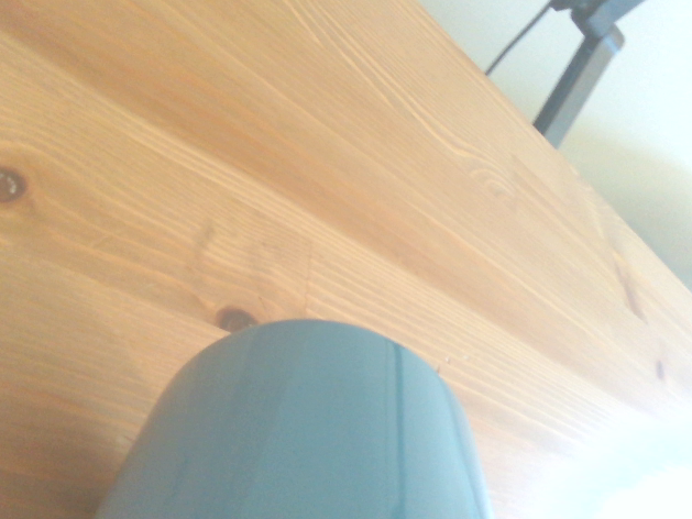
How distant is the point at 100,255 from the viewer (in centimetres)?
18.4

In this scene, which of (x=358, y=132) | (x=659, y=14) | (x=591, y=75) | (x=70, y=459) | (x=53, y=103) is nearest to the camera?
(x=70, y=459)

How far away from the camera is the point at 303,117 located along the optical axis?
267 mm

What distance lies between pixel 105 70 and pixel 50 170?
0.040m

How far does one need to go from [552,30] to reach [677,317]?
349mm

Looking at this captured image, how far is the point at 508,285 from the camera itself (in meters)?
0.368

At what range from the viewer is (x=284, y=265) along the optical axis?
237mm

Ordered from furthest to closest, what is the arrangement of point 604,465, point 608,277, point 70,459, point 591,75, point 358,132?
1. point 591,75
2. point 608,277
3. point 604,465
4. point 358,132
5. point 70,459

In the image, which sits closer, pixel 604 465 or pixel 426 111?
pixel 426 111

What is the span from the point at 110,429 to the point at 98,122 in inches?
3.41

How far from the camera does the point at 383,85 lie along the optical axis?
32.2 centimetres

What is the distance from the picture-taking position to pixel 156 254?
197mm

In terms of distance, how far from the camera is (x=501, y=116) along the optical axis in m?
0.422

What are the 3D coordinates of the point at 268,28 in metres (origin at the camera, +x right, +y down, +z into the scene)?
(-0.030, -0.091, 0.265)

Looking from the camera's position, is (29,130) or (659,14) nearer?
(29,130)

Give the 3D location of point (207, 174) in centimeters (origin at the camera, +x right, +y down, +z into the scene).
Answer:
(-4.6, -2.8, 22.0)

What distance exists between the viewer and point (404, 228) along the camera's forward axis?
0.303 metres

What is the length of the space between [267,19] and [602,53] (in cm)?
46.3

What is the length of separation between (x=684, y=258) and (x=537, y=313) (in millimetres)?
901

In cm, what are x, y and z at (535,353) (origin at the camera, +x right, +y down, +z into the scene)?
(10.5, 5.2, 37.0)

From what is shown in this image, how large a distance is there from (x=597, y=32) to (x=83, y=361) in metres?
0.590

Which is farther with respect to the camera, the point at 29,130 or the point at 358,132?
the point at 358,132

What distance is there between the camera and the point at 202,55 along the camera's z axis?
0.233 m
